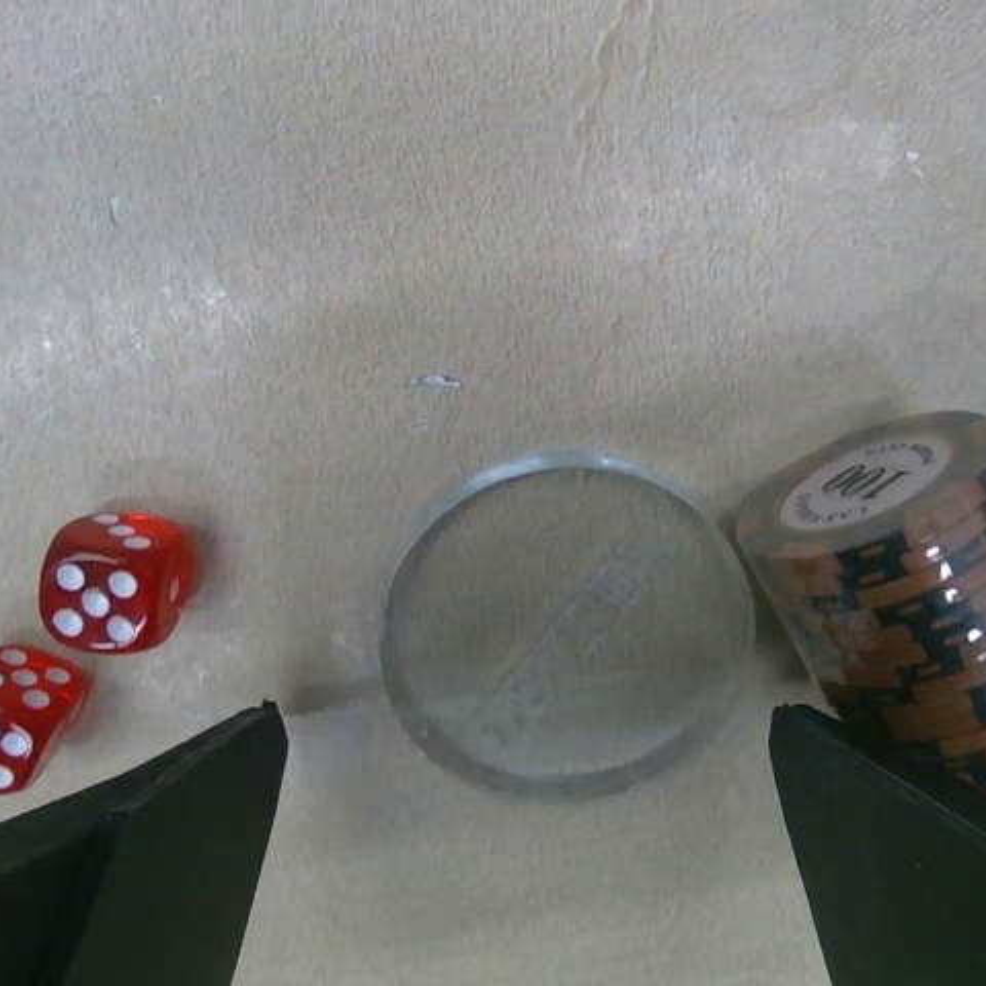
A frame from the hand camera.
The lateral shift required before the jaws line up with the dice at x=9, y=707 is 8.1 cm left.
